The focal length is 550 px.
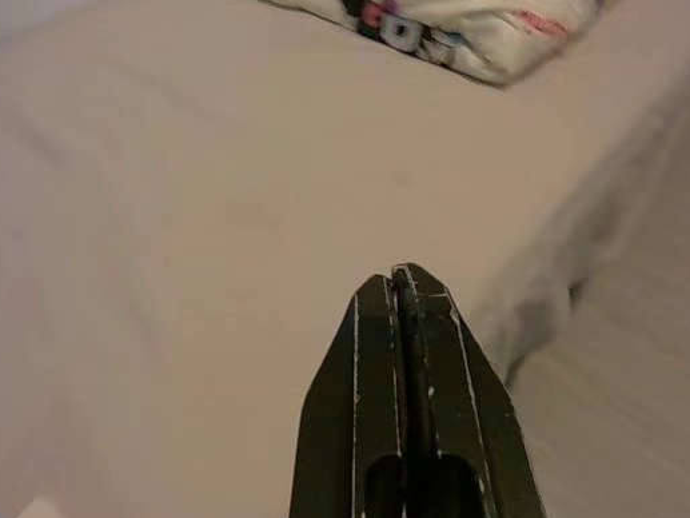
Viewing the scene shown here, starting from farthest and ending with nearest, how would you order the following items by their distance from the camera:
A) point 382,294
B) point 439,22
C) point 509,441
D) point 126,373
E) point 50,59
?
1. point 50,59
2. point 439,22
3. point 126,373
4. point 382,294
5. point 509,441

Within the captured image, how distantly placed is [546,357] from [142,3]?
0.92 m

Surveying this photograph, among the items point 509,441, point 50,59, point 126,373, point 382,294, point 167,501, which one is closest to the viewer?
point 509,441

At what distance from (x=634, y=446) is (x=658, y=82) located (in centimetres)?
55.3

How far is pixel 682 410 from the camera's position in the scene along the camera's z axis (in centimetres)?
87.8

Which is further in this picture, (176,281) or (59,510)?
(176,281)

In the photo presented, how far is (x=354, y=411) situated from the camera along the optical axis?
73 mm

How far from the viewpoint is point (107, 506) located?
0.41m

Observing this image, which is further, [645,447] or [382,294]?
[645,447]

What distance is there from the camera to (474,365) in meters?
0.08

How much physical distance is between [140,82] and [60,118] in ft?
0.39

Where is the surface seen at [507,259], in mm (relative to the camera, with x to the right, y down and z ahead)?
(160, 0, 534)

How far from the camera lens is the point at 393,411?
7.2 cm

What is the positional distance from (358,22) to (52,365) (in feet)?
2.05

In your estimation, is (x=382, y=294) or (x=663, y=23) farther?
(x=663, y=23)

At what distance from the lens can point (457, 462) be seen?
6.8cm

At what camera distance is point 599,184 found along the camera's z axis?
2.160 ft

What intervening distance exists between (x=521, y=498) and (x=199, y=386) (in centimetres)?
42.4

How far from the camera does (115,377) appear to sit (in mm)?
471

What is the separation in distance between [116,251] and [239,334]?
0.552 ft

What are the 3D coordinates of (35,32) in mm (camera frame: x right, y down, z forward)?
(-499, -365, 874)

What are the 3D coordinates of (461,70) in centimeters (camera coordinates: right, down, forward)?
(16.0, -25.9, 73.6)

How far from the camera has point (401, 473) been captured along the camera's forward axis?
70 mm
